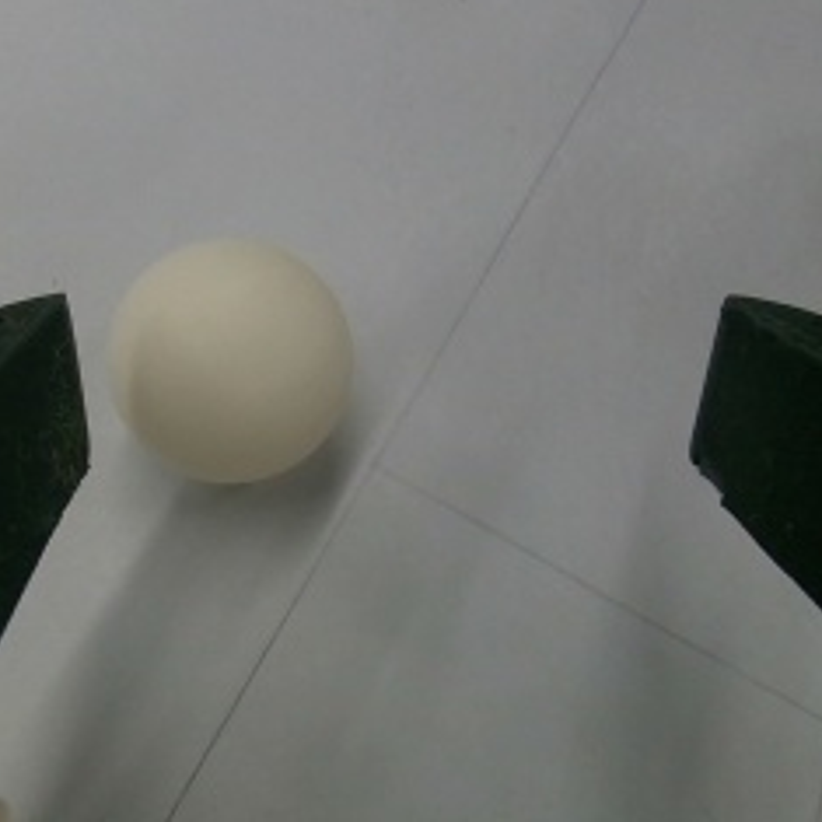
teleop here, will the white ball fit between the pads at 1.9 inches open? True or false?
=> true
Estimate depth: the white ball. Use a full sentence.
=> The image puts the white ball at a depth of 4.3 inches.
